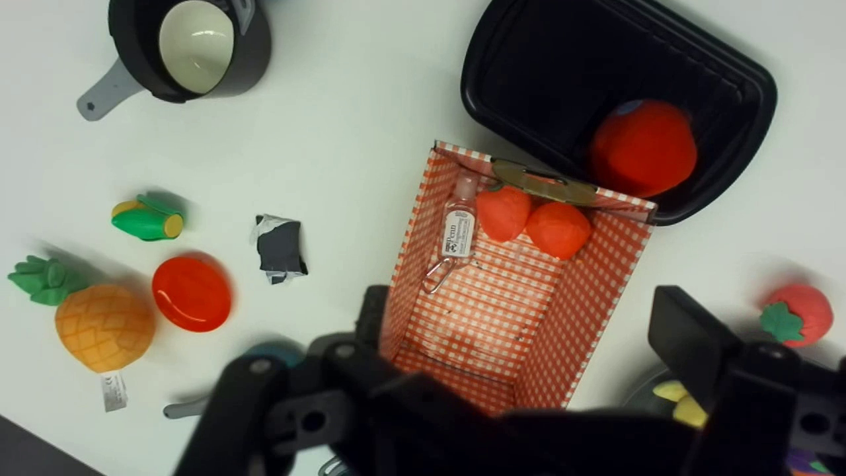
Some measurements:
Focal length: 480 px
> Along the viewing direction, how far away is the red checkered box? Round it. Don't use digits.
twenty inches
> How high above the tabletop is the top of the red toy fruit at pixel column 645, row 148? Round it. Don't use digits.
three inches
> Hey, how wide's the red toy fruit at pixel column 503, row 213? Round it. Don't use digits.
two inches
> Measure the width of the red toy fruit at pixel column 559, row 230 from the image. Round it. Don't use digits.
two inches
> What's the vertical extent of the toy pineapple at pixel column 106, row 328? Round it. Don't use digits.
three inches
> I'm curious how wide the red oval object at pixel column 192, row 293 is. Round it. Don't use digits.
four inches
